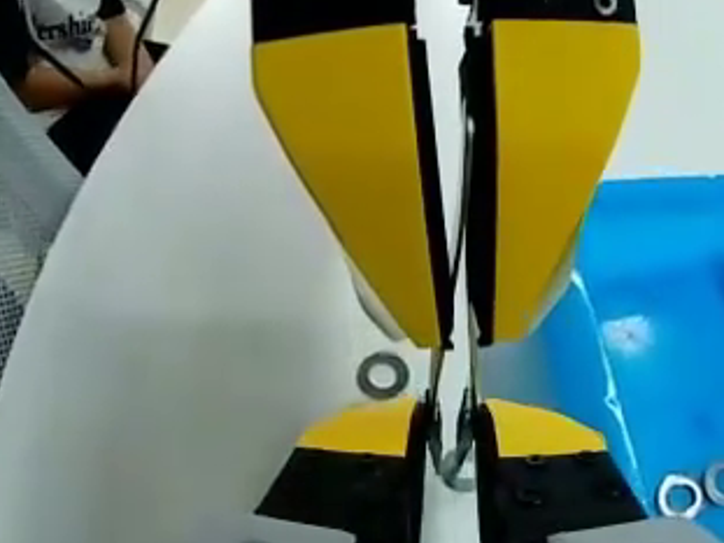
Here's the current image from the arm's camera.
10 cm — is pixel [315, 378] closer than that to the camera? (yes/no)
no
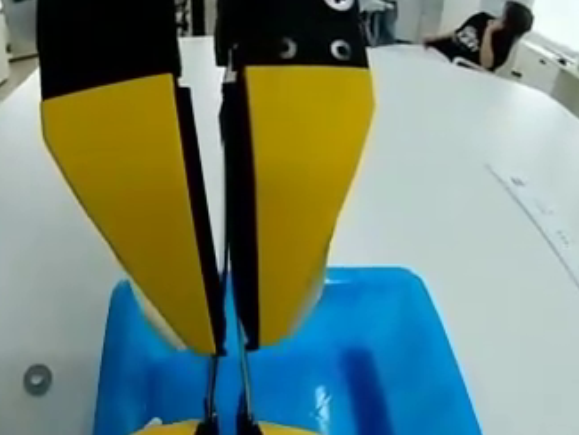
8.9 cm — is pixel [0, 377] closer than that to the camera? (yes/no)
no
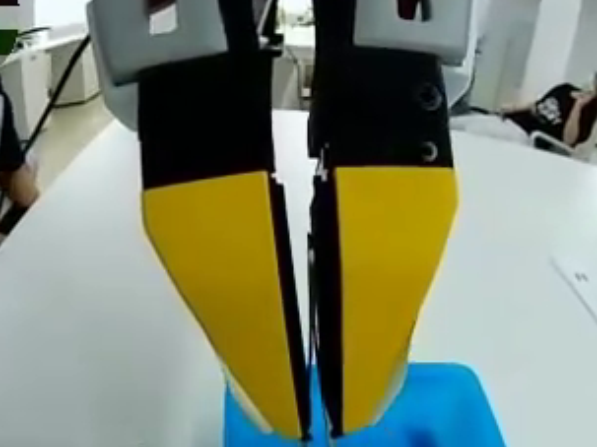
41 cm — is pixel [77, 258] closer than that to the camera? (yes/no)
yes
